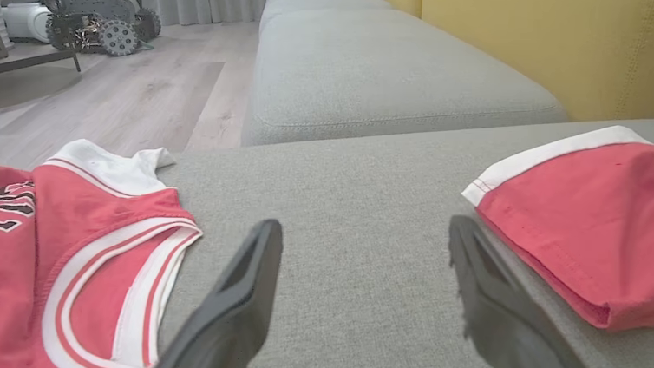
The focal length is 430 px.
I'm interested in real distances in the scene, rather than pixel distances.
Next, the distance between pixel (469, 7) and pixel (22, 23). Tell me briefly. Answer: roughly 315.6 cm
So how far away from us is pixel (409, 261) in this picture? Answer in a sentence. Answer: The depth is 29.0 cm.
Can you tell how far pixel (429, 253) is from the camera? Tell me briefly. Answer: 29.6 cm, roughly.
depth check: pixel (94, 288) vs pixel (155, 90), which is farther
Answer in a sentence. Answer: The more distant is pixel (155, 90).
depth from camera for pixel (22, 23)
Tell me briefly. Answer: Looks like 302.8 cm.
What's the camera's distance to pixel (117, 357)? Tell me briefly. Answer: Roughly 23.5 cm.
